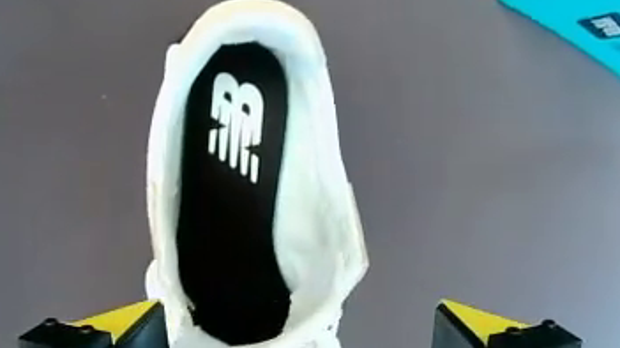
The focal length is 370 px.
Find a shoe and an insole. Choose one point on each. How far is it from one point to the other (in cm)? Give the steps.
Shoe: at (260, 257), depth: about 21.6 cm
Insole: at (235, 115), depth: about 20.2 cm
Offset in the image plane: about 8.2 cm
Depth offset = 21.6 - 20.2 = 1.4 cm
Straight-line distance = sqrt(offset in the image plane^2 + depth offset^2) = sqrt(8.2^2 + 1.4^2) = 8.3 cm
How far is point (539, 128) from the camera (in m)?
0.32
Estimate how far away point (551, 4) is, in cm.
26.4
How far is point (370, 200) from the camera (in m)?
0.28
